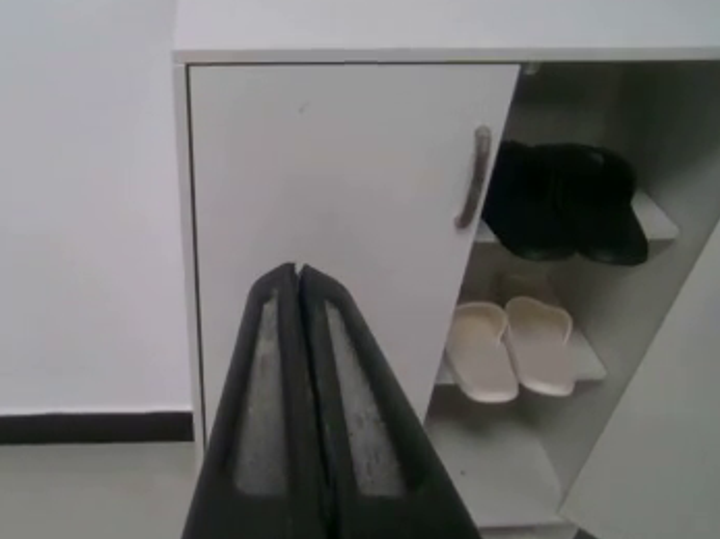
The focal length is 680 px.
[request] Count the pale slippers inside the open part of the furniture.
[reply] Two slippers
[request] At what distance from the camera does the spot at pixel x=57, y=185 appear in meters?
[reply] 0.724 m
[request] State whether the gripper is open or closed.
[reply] The gripper is closed.
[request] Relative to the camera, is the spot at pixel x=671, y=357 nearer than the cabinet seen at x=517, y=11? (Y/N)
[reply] N
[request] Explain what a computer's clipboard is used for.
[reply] A clipboard temporarily holds copied or cut data so that it can be pasted elsewhere.
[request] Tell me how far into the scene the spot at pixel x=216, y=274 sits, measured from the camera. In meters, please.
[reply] 0.514 m
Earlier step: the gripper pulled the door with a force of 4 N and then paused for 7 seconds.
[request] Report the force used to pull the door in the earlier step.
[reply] The door was pulled with a force of 4 N.
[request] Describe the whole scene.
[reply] A gripper points toward a white cabinet standing against a white wall. One door is shut, while the right side is open, showing shelves with dark footwear or similar dark items above a pair of pale slippers. A dark baseboard runs along the bottom of the wall on the left.
